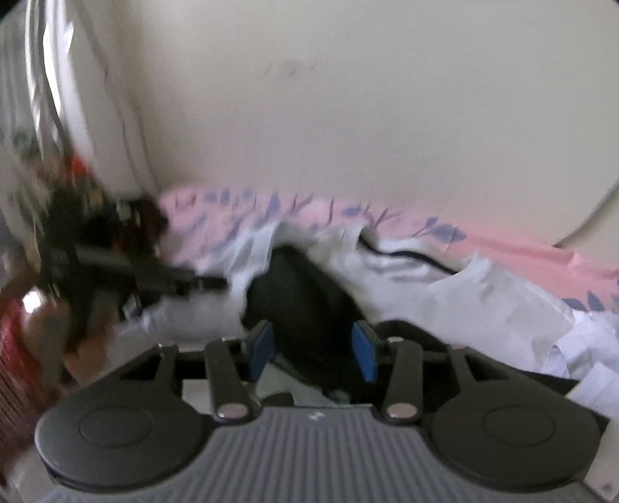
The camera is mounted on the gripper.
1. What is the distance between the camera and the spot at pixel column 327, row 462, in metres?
about 0.041 m
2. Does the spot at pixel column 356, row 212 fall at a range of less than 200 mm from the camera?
no
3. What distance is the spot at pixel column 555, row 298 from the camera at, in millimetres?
about 239 mm
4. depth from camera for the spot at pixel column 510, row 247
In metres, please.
about 0.297 m
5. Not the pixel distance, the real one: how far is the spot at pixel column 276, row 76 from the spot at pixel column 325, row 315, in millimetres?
about 340 mm
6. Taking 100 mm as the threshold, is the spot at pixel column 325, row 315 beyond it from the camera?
yes
